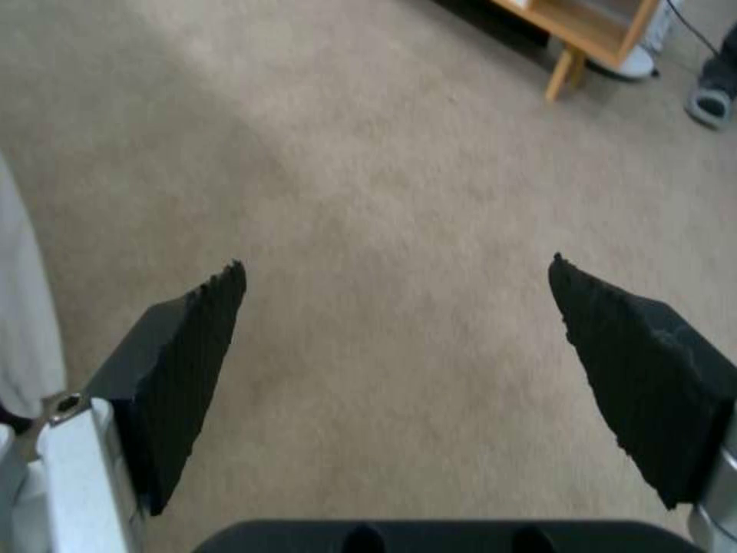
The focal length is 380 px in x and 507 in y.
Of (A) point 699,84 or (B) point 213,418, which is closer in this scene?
(B) point 213,418

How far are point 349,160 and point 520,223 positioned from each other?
394 millimetres

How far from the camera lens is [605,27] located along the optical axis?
3.679 feet

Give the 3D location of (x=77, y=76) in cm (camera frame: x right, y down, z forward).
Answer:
(-67.3, -35.1, 86.6)

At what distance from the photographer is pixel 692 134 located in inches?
47.82

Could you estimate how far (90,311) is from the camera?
557 millimetres

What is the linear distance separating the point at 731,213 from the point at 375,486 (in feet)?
3.737

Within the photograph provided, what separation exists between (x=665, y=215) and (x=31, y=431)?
4.222 feet

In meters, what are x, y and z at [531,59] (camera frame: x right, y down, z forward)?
(0.580, -0.580, 1.319)

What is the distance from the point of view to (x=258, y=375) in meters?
0.544

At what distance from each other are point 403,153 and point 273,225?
35.4cm

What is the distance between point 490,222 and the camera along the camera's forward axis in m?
0.808

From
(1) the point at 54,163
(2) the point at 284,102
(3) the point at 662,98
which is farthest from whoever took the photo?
(3) the point at 662,98

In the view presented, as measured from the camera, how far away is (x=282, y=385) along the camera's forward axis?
0.540 meters

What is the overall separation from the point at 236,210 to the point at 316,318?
0.244 metres

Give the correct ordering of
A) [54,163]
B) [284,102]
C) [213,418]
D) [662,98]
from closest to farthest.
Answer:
1. [213,418]
2. [54,163]
3. [284,102]
4. [662,98]

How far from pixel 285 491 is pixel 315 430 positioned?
0.230 ft

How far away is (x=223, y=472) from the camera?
471mm

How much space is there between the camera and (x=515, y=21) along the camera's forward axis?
4.880ft

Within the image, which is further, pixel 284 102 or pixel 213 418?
pixel 284 102

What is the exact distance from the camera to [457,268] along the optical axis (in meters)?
0.718

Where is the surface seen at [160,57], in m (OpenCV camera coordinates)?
(-0.536, -0.425, 0.960)

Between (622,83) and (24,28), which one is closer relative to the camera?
(24,28)
